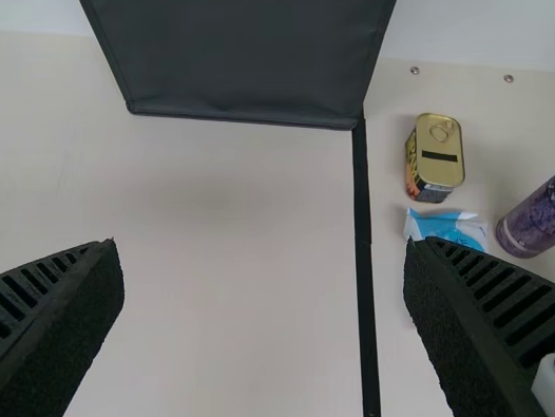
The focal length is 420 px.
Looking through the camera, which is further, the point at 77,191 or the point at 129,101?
the point at 129,101

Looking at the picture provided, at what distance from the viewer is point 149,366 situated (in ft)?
1.316

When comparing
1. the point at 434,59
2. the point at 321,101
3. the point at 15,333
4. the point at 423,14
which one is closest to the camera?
the point at 15,333

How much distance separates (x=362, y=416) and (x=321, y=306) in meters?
0.113

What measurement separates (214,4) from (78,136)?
0.245 m

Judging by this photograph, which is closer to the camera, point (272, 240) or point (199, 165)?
point (272, 240)

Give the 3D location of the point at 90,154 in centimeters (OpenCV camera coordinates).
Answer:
(-22.5, -6.4, 50.8)

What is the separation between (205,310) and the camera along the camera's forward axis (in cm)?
42.8

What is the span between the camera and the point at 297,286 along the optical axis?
0.443 m

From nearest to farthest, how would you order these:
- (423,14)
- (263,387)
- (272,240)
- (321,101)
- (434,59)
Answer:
(263,387)
(272,240)
(321,101)
(423,14)
(434,59)

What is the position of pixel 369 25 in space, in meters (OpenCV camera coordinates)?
(0.090, -0.177, 0.404)

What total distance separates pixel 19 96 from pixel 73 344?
22.26 inches

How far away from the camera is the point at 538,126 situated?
55.6cm

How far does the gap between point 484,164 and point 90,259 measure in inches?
20.91

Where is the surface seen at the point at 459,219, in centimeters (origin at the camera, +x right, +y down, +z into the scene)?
(20.4, 1.2, 45.6)

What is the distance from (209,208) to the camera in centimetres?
48.1

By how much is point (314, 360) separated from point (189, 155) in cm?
28.0

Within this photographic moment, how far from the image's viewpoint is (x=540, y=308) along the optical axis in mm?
75

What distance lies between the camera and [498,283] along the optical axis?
8.7 centimetres

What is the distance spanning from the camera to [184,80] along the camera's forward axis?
1.597ft

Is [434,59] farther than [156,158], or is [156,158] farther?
[434,59]

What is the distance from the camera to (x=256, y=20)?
409 mm

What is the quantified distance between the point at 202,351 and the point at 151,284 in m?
0.089
